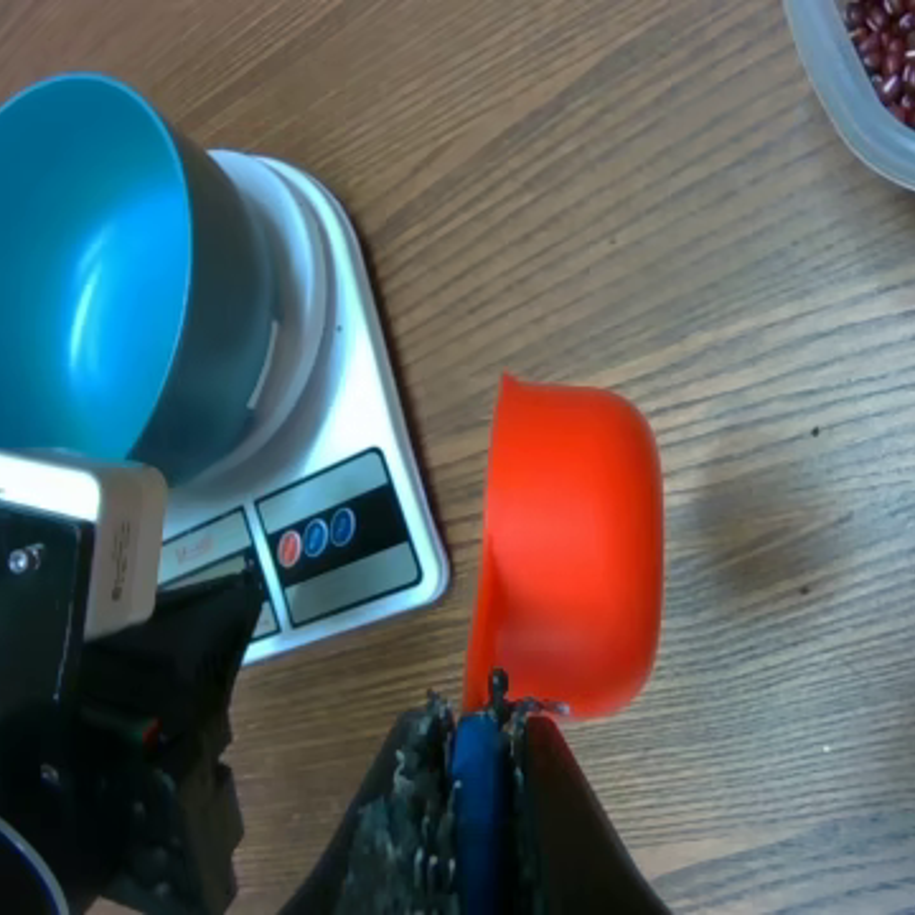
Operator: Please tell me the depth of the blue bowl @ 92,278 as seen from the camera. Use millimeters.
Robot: The blue bowl @ 92,278 sits about 368 mm away.
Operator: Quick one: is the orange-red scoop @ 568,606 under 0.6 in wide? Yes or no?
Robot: no
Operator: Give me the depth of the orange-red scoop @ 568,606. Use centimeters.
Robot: Around 12.8 cm.
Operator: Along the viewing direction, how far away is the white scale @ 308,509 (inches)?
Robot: Looks like 13.1 in.
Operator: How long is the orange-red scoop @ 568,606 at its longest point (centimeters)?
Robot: 5.3 cm or so.
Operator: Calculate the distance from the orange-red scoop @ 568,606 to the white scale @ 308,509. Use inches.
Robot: Estimated: 8.8 in.
